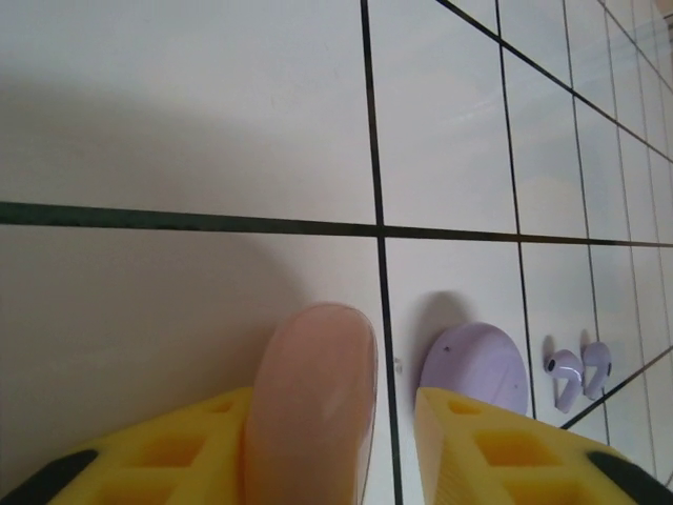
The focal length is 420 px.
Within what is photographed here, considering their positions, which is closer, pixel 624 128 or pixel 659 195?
pixel 624 128

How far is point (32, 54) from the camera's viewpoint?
3.02 inches

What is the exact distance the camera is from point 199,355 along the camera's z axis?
3.64 inches

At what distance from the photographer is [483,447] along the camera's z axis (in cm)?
7.0

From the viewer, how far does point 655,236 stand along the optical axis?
397 millimetres

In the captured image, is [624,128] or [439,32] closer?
[439,32]

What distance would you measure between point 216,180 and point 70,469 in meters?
0.06

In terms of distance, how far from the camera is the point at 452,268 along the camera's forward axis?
0.16 m

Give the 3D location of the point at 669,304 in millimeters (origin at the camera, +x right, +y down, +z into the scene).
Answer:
(332, 49, 408)

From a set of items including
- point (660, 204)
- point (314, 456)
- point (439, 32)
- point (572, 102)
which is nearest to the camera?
point (314, 456)

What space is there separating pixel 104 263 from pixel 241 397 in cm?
3.8

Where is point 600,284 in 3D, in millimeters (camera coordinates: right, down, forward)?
(179, 20, 277)

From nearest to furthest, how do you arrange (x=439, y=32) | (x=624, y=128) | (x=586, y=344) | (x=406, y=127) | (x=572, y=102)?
1. (x=406, y=127)
2. (x=439, y=32)
3. (x=586, y=344)
4. (x=572, y=102)
5. (x=624, y=128)

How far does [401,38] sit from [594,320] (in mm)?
217

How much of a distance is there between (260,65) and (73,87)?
0.153 ft

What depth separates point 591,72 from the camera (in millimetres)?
307

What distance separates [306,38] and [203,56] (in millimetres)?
36

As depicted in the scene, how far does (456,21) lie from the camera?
0.18 m

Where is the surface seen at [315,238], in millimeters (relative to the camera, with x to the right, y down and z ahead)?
(-5, -5, 118)

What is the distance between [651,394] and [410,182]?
32.8 cm

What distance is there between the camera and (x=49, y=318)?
0.246 feet

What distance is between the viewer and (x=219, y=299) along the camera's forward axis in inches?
3.81

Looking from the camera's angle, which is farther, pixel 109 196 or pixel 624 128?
pixel 624 128
